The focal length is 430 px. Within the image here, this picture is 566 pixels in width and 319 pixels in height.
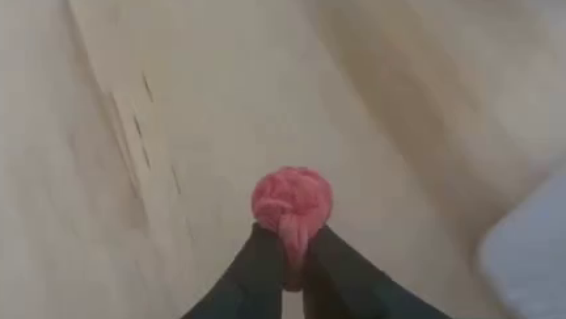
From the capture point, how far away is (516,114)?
210mm

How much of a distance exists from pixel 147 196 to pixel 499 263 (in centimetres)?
14.1

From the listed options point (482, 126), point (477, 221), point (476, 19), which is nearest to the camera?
point (477, 221)

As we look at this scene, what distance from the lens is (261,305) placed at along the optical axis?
64mm

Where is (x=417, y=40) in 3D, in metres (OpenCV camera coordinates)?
(0.069, -0.062, 0.227)

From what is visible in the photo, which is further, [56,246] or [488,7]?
[488,7]

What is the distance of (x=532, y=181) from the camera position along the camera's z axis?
19.3cm

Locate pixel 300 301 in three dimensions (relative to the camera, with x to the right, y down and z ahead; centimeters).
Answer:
(0.6, 5.3, 15.9)

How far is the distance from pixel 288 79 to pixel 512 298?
13.0cm

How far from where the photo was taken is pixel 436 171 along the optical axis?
0.190 meters

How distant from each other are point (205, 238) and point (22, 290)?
6.9 cm

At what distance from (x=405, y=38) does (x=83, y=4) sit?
0.170 metres

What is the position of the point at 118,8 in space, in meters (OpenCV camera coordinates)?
(-0.086, -0.079, 0.217)

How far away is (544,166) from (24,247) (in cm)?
22.1

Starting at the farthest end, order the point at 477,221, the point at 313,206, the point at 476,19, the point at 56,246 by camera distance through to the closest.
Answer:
the point at 476,19, the point at 477,221, the point at 56,246, the point at 313,206

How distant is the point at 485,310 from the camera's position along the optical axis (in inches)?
6.44

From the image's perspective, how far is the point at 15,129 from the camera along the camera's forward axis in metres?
0.177

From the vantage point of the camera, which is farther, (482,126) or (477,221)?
(482,126)

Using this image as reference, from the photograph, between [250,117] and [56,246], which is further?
[250,117]

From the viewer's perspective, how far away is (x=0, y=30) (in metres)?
0.202

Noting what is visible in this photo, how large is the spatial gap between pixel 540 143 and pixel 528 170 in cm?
1.7

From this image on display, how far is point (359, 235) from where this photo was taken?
0.565ft

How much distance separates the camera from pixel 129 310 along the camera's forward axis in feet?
0.487
